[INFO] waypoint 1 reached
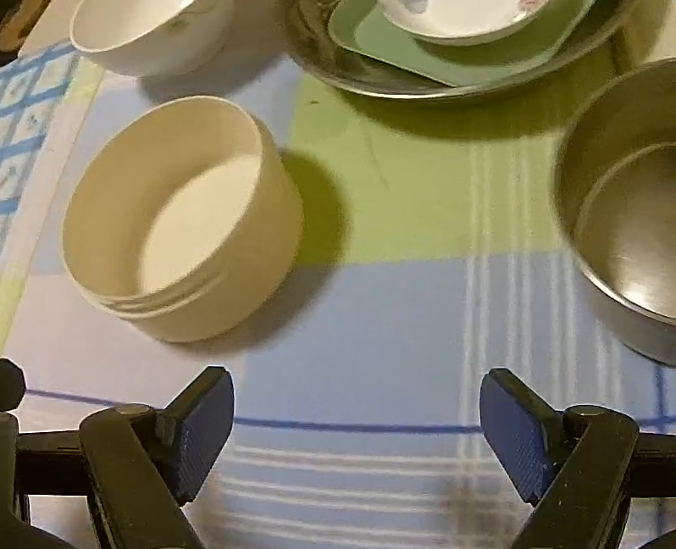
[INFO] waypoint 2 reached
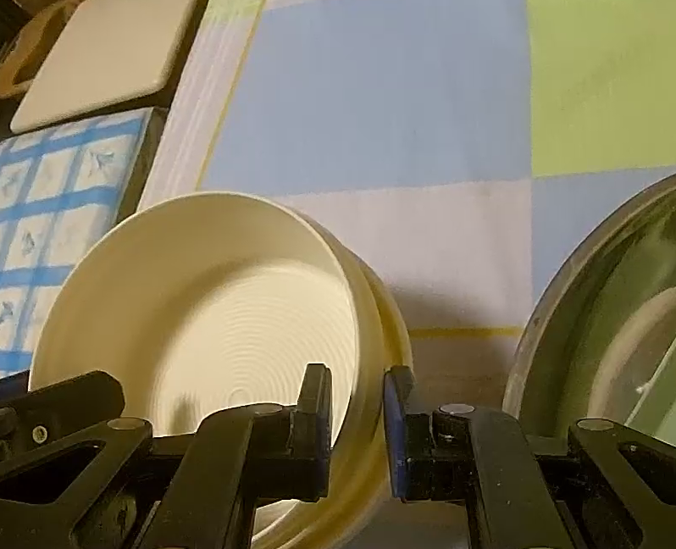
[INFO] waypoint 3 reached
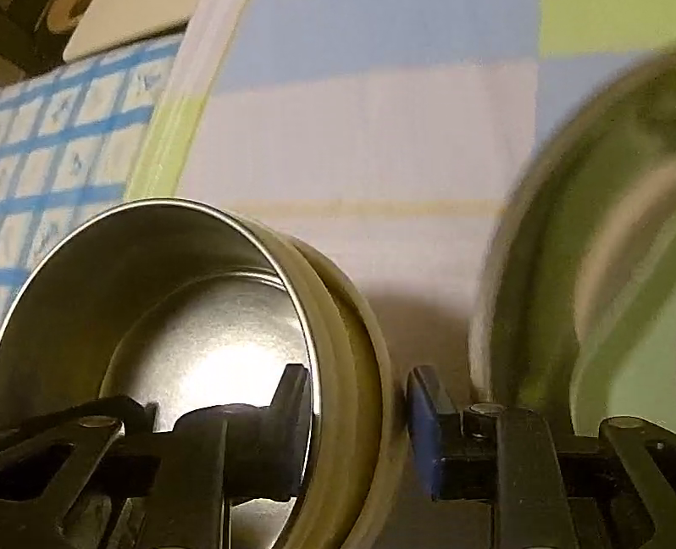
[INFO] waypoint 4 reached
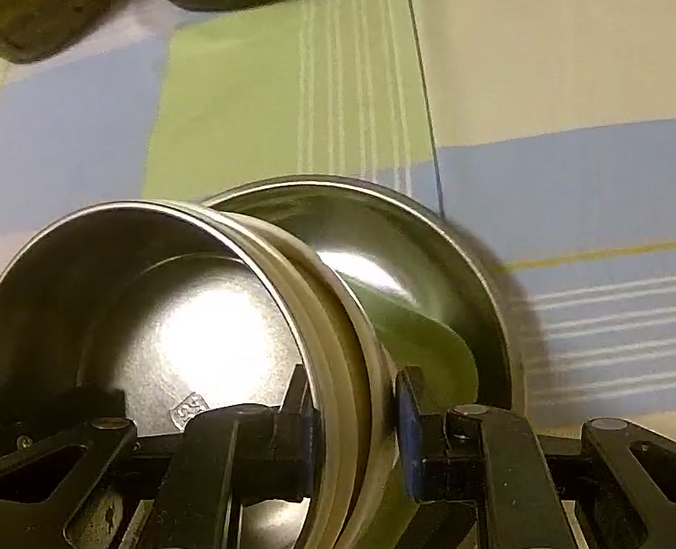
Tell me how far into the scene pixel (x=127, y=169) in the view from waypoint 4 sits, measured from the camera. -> 38.8 cm.
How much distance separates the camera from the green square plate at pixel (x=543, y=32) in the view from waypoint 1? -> 30.9 cm.
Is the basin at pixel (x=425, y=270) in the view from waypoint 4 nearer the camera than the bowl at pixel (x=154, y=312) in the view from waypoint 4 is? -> No.
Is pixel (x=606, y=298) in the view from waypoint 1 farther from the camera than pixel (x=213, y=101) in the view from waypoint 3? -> No.
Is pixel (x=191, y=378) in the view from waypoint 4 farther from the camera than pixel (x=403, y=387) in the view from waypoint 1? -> No.
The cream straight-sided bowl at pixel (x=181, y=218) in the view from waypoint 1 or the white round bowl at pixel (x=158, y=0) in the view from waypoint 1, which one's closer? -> The cream straight-sided bowl.
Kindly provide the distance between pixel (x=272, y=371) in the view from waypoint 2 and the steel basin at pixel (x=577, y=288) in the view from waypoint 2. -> 10.6 cm.
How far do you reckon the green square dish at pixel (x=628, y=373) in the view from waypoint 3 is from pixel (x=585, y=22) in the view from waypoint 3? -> 15.3 cm.
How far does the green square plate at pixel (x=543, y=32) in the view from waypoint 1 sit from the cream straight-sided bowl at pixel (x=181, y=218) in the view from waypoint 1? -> 22.1 cm.
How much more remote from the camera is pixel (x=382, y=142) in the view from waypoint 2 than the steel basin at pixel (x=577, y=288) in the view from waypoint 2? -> 10.2 cm.
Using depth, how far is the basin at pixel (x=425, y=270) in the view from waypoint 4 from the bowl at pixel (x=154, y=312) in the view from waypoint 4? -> 14.1 cm.
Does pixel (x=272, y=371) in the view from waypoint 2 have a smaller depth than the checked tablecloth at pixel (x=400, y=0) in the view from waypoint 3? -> Yes.
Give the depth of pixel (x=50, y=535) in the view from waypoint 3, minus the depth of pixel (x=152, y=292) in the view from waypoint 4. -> -11.4 cm.
